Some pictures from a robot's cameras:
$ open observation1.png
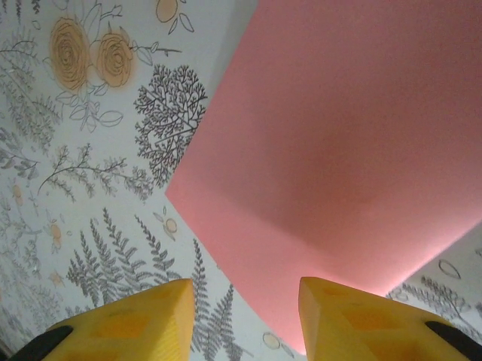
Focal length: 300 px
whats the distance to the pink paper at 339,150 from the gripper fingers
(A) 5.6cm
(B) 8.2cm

A

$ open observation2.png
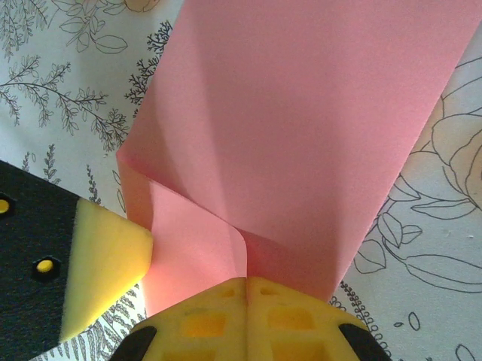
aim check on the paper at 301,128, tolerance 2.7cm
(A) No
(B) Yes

A

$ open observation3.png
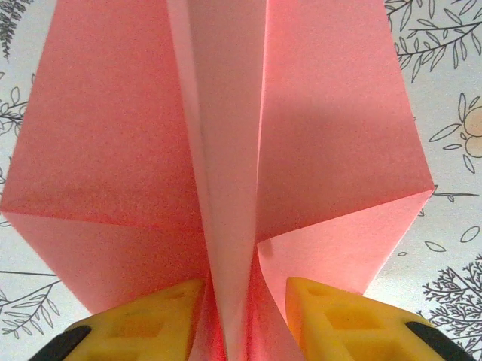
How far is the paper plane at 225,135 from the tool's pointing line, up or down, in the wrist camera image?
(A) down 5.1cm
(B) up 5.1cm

B

